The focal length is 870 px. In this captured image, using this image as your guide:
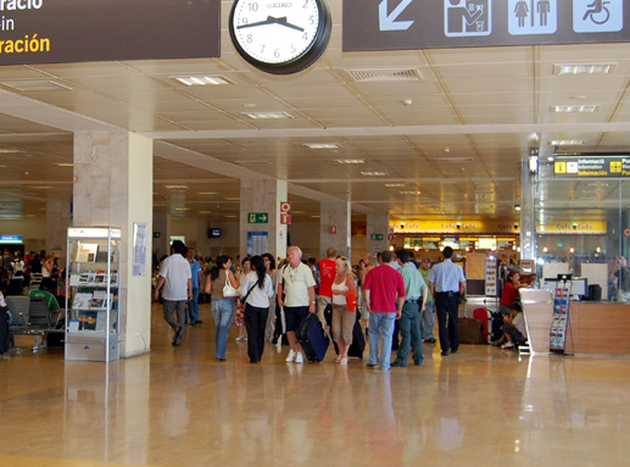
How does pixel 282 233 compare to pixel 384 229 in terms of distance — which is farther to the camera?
pixel 384 229

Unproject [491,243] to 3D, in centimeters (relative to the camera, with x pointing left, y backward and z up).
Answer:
(-896, -4416, -49)

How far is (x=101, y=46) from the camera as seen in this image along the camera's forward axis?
4661mm

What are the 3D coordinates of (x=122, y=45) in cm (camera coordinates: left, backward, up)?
(104, -463, 101)

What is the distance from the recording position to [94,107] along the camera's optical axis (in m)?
10.6

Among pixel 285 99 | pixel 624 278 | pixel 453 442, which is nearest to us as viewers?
pixel 453 442

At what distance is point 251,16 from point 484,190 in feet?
64.0

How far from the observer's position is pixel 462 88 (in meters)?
9.19

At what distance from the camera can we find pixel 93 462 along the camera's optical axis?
587cm

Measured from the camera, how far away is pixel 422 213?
3418 cm

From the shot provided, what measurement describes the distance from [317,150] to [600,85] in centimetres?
660

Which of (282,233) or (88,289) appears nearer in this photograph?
(88,289)

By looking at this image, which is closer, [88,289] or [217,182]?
[88,289]

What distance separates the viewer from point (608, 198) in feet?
50.6

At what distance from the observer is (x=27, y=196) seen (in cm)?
2737

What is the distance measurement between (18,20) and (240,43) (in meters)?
1.34

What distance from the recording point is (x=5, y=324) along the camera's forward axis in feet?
40.2

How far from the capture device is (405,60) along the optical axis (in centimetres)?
785

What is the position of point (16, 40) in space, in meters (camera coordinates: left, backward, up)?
(1.67, -4.78, 1.08)

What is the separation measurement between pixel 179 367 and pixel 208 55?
733 centimetres

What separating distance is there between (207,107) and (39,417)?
4572 millimetres

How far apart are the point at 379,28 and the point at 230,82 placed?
4.92 meters

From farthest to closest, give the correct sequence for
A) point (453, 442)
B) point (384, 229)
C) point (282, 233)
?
point (384, 229)
point (282, 233)
point (453, 442)
